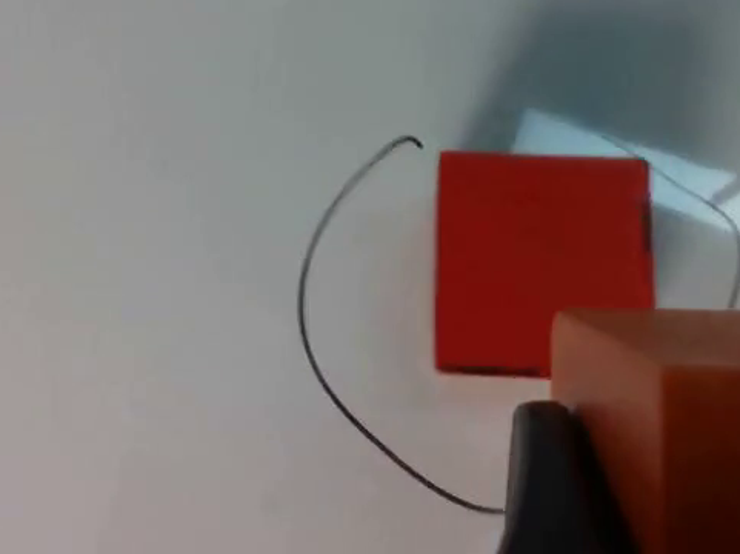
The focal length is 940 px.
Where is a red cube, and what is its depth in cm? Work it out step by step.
Location: (542, 259)
Edges: (436, 263), (655, 267)
Apparent span = √((655 - 436)² + (267 - 263)²) = 219 px
True span ≈ 4.9 cm
Distance from the camera = focal length · true span / apparent span = 940 · 4.9 / 219 = 21.0 cm
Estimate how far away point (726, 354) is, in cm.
9.3
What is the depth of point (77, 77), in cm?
28.3
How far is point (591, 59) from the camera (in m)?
0.279
